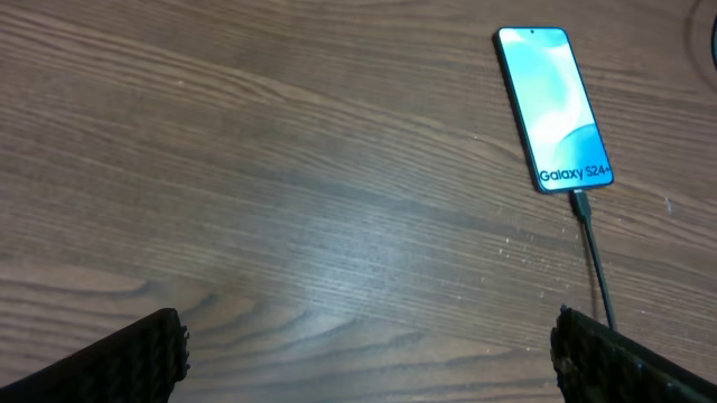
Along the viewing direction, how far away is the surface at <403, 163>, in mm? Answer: Roughly 284 millimetres
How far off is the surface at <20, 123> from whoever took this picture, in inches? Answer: Roughly 9.3 inches
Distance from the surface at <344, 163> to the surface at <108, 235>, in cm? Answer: Roughly 16.3 centimetres
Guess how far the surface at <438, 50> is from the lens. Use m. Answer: Roughly 0.318 metres
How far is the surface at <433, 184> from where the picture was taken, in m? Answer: Roughly 0.284 metres
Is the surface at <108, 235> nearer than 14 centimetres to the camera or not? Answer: Nope
